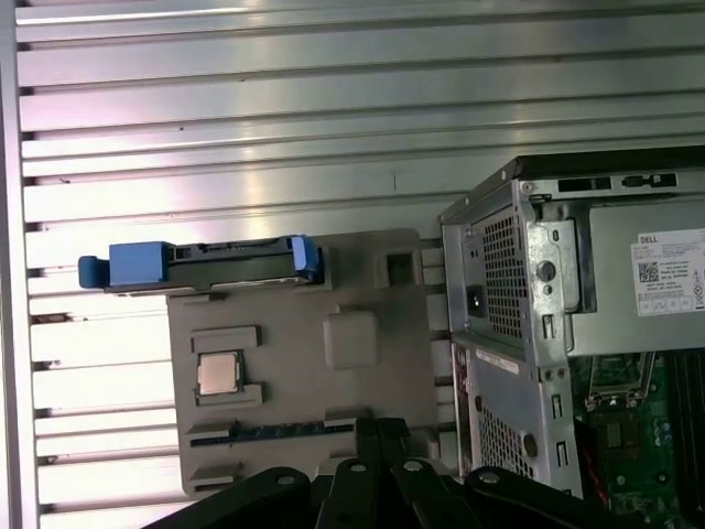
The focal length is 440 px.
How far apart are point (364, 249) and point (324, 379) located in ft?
0.375

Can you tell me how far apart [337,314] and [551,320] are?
106 mm

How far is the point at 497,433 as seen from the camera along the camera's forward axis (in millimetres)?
270

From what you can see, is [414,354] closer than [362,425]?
No

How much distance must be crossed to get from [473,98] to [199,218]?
10.41 inches

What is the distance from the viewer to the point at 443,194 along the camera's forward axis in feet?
1.262

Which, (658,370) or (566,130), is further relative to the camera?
(566,130)

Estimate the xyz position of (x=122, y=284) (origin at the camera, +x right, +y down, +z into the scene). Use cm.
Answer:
(-11.3, 0.8, 21.6)

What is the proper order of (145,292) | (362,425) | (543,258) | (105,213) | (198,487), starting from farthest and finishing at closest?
(105,213) > (198,487) > (145,292) > (543,258) > (362,425)

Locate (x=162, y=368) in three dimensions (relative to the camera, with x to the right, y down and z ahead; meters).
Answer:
(-0.160, 0.085, 0.372)

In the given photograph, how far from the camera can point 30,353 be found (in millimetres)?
371

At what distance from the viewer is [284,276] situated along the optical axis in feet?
0.726

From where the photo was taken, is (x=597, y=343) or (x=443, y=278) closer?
(x=597, y=343)

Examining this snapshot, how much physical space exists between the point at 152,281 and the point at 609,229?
23.3cm

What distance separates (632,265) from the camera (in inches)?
8.78

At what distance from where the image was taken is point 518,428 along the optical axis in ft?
0.771

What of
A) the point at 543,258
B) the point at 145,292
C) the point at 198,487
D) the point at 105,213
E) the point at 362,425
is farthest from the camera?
the point at 105,213

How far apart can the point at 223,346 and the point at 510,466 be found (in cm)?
23.1

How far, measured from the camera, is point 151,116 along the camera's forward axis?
38.3cm

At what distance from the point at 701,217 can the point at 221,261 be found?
249 mm

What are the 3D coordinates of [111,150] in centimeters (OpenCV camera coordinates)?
(-20.9, -10.5, 38.1)

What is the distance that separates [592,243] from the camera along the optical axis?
224 millimetres

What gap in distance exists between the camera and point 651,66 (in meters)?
0.395
